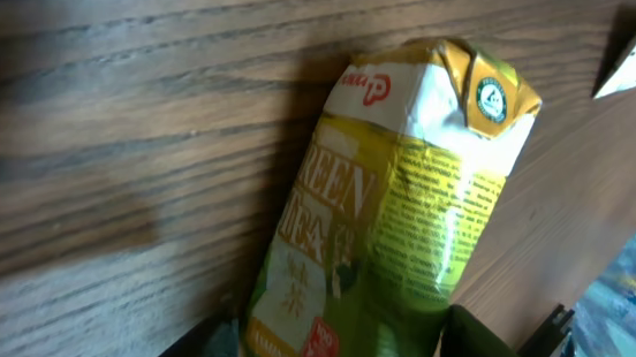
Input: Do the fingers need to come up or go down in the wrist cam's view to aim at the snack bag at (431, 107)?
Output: up
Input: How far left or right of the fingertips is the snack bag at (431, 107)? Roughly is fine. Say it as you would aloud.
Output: right by two centimetres
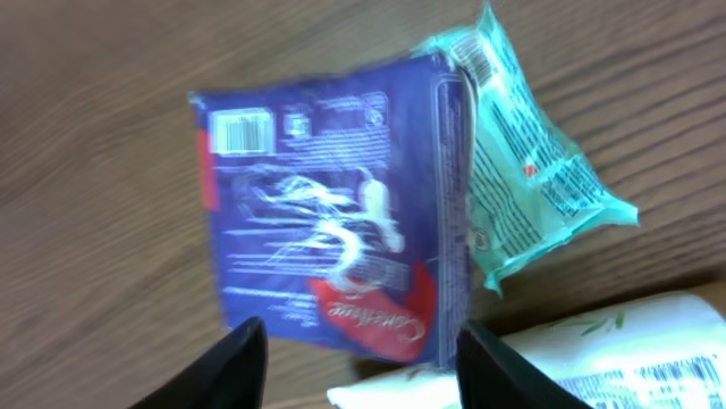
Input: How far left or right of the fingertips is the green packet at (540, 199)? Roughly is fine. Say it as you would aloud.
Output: right by eight centimetres
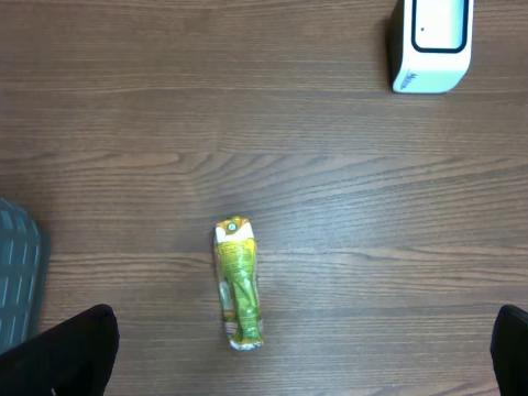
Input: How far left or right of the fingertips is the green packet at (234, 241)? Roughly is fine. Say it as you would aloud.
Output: left by seven centimetres
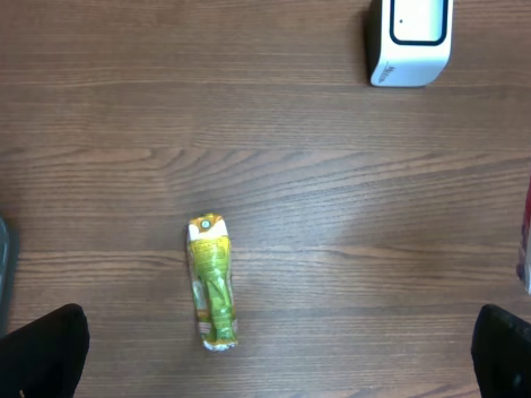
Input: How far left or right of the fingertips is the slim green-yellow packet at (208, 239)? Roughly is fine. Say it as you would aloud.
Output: left by seven centimetres
